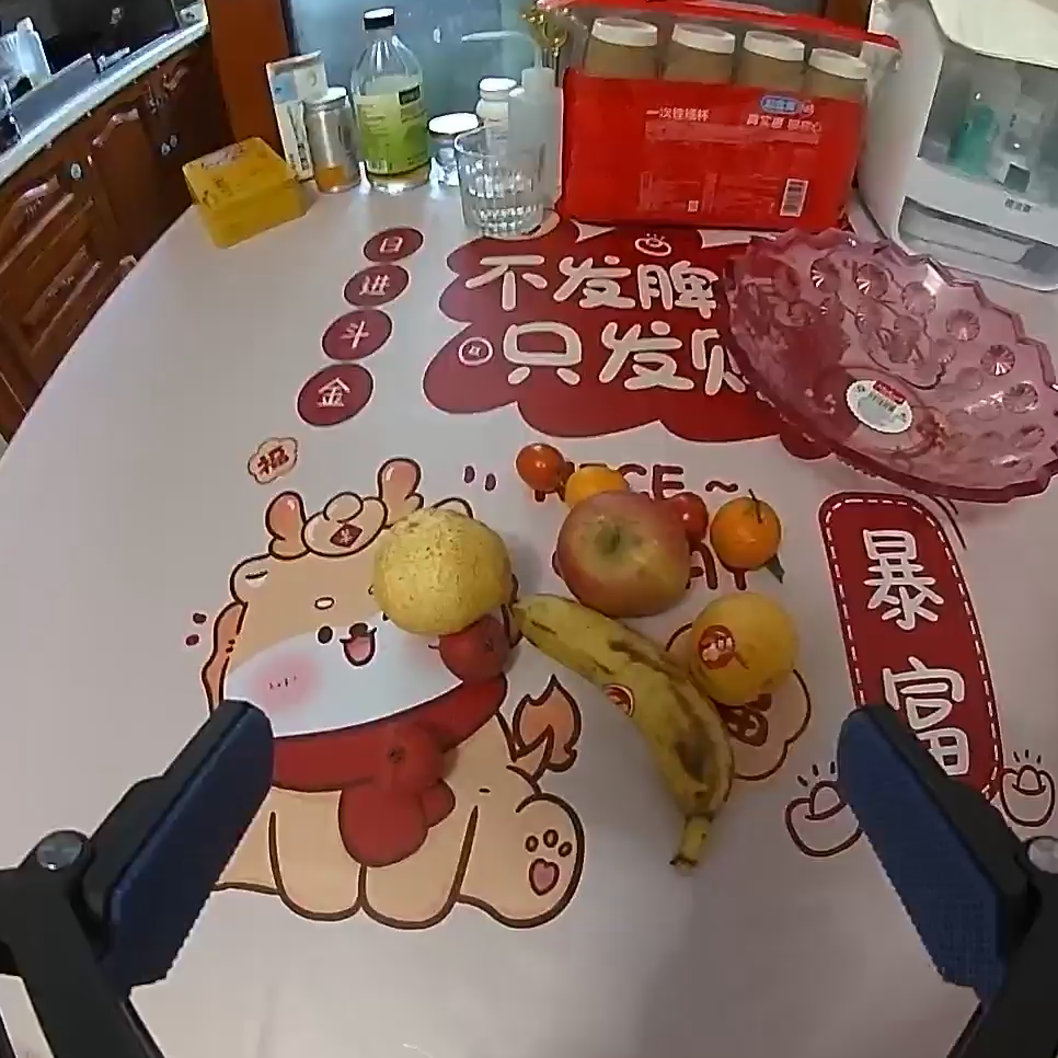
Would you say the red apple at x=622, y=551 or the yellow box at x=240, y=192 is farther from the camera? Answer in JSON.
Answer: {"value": "yellow box"}
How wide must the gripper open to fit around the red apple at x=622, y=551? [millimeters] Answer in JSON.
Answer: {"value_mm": 65}
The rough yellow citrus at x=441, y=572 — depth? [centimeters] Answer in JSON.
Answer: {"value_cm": 29.2}
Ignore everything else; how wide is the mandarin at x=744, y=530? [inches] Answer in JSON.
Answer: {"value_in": 1.6}
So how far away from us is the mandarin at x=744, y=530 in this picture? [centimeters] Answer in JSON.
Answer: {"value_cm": 34.7}
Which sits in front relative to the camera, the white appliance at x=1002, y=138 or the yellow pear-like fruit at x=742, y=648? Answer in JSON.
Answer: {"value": "yellow pear-like fruit"}
